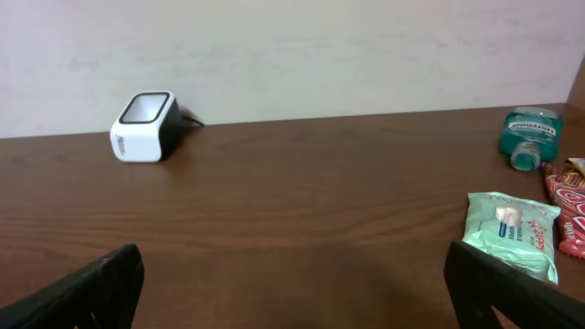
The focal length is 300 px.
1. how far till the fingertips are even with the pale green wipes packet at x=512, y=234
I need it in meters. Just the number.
0.149
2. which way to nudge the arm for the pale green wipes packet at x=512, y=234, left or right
right
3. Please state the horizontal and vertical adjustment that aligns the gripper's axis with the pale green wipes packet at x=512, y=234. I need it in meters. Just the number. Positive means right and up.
[0.204, -0.101]
